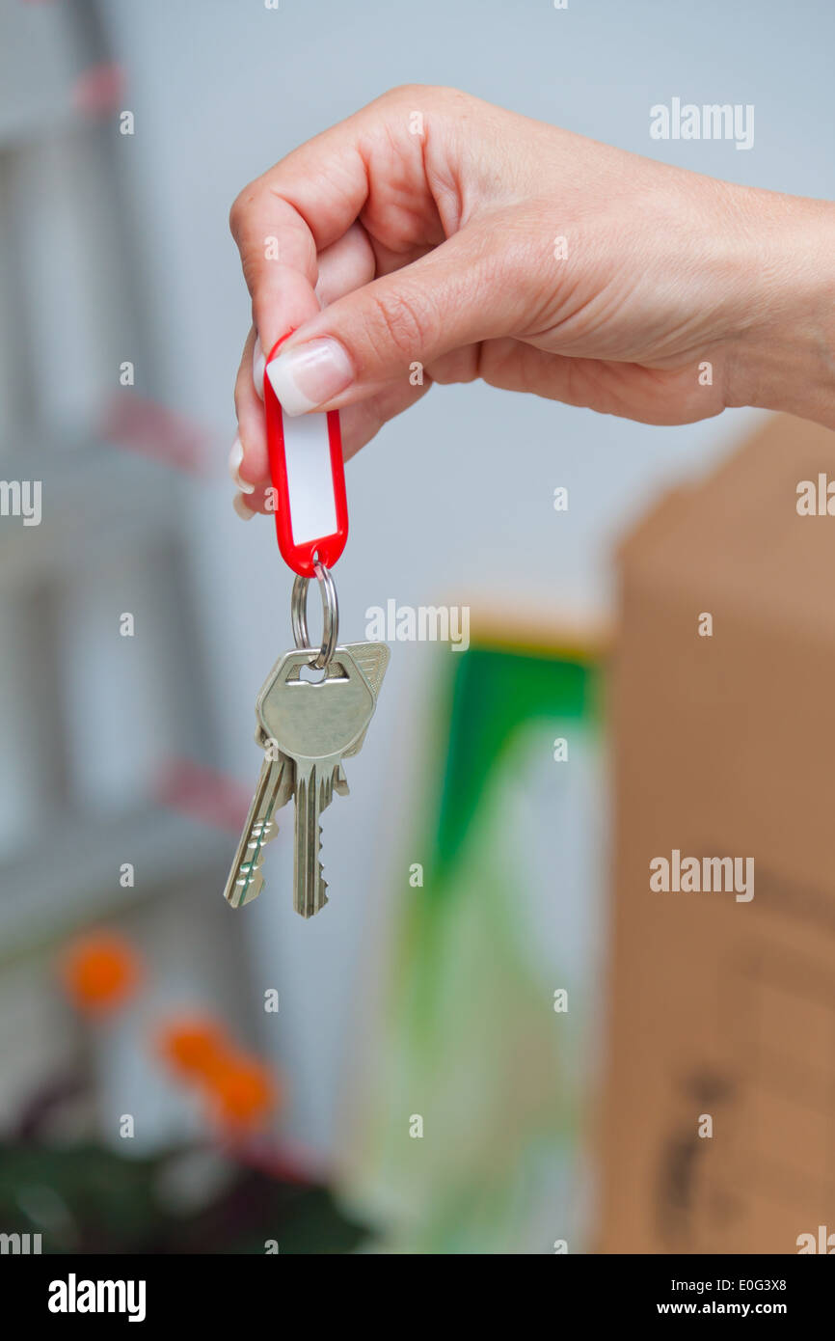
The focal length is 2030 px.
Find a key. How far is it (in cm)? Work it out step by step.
Position in the image: (318, 743)
Edges: (299, 912), (339, 646)
Span in the image = sqrt((339 - 299)^2 + (912 - 646)^2) = 269 px
Physical span ≈ 5.5 cm
Depth = focal length * physical span / span in the image = 2030 * 5.5 / 269 = 41.5 cm
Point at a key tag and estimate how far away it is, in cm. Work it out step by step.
Position in the image: (305, 480)
Edges: (282, 336), (315, 574)
Span in the image = sqrt((315 - 282)^2 + (574 - 336)^2) = 240 px
Physical span ≈ 5.0 cm
Depth = focal length * physical span / span in the image = 2030 * 5.0 / 240 = 42.3 cm
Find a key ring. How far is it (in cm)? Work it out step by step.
Position in the image: (326, 615)
Edges: (313, 560), (319, 670)
Span in the image = sqrt((319 - 313)^2 + (670 - 560)^2) = 110 px
Physical span ≈ 2.2 cm
Depth = focal length * physical span / span in the image = 2030 * 2.2 / 110 = 40.6 cm
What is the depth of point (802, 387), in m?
0.480
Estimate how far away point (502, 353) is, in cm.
50.1
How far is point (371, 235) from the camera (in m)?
0.486
